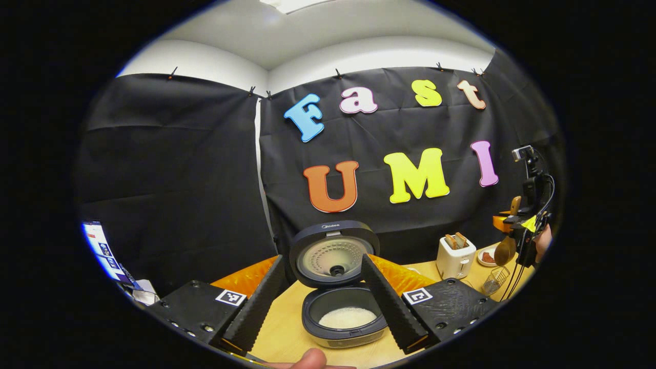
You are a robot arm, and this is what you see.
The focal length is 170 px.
The toaster located at x=453, y=256 sits 34.4 cm from the camera.
The depth of the spot at pixel x=277, y=74 is 141.5 cm.
The spot at pixel x=228, y=148 and the toaster located at x=453, y=256 are 117.8 cm apart.
The spot at pixel x=220, y=96 has a depth from the camera of 74.0 cm.
Between the spot at pixel x=319, y=246 and the spot at pixel x=333, y=130, the more distant from the lens is the spot at pixel x=333, y=130.
Looking through the camera, the spot at pixel x=192, y=169 is about 61.5 cm away.
From where the picture was taken, the spot at pixel x=228, y=148 is about 81.2 cm away.
